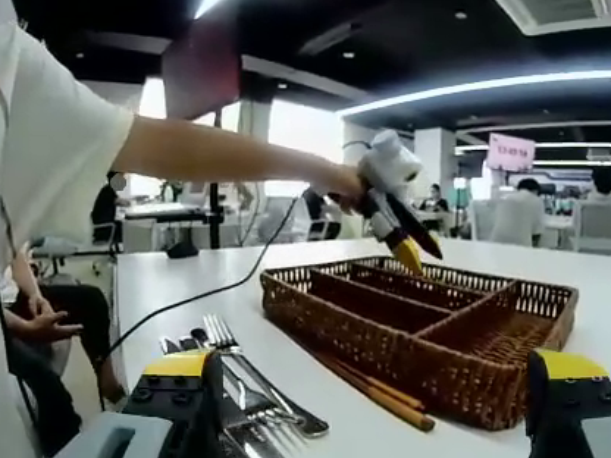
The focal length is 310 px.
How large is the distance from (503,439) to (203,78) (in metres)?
1.10

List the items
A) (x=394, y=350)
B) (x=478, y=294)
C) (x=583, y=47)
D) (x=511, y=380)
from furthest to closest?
(x=583, y=47), (x=478, y=294), (x=394, y=350), (x=511, y=380)

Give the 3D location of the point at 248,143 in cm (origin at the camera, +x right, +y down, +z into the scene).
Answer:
(-7.6, -10.9, 38.9)

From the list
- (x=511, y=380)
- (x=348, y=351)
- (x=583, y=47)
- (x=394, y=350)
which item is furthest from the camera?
(x=583, y=47)

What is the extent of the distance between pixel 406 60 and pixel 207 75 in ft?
10.89

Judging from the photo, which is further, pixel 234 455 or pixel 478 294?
pixel 478 294

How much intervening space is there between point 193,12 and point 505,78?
3.74 meters

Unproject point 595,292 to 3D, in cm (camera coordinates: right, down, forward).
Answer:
(52.0, 12.7, 37.5)

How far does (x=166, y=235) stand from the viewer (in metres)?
2.52

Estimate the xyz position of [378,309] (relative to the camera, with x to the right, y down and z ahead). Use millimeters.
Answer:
(83, 94, 348)

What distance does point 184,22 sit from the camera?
106.02 inches

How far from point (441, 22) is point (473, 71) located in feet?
3.61

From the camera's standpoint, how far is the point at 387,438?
0.17 metres

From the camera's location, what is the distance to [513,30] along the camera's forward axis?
2034 mm

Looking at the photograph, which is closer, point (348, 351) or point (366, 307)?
point (348, 351)

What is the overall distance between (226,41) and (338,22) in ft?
8.63

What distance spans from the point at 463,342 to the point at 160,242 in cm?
261.7

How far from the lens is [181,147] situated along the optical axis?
1.141ft

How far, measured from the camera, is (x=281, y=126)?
15.984 feet

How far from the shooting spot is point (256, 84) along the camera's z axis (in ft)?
14.98

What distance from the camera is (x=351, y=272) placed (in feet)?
1.68

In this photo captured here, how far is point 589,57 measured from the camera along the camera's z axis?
181.8 cm

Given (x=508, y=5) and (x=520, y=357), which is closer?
(x=520, y=357)
